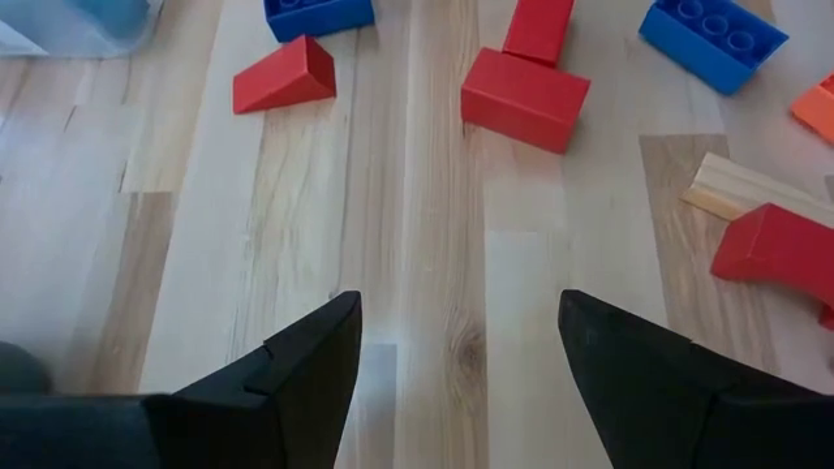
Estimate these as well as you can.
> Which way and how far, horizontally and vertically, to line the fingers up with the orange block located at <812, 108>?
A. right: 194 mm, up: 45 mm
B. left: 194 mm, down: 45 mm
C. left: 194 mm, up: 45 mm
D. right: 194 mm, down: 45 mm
A.
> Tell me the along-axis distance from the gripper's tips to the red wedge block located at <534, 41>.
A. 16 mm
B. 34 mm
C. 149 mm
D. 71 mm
C.
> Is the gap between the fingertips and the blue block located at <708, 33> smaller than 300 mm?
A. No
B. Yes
B.
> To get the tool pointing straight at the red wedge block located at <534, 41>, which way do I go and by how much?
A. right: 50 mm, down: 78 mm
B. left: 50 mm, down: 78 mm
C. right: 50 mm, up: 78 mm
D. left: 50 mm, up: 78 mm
C.
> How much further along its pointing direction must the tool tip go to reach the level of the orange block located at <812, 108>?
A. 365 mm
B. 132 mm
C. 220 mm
B.
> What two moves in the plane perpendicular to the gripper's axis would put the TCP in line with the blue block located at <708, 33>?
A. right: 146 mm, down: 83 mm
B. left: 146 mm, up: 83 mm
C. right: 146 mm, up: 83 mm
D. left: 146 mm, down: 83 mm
C.
